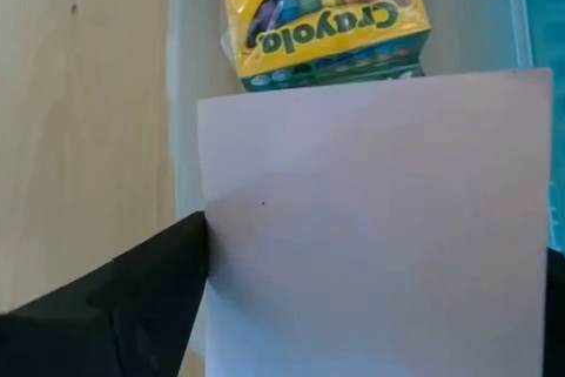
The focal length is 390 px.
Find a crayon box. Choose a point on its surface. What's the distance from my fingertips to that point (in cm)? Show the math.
Where the fingertips would meet: at (326, 231), depth ≈ 10.9 cm
Crayon box: at (328, 18), depth ≈ 13.9 cm
Ahead = object depth - fingertip depth = 13.9 - 10.9 = 3.0 cm
Right of the fingertips ≈ 0.4 cm
Down from the fingertips ≈ -7.2 cm
Distance = sqrt(ahead^2 + right^2 + down^2) = sqrt(3.0^2 + 0.4^2 + (-7.2)^2) = 7.8 cm
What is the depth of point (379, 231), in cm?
7.5
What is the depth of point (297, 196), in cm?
8.3
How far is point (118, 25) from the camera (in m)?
0.187
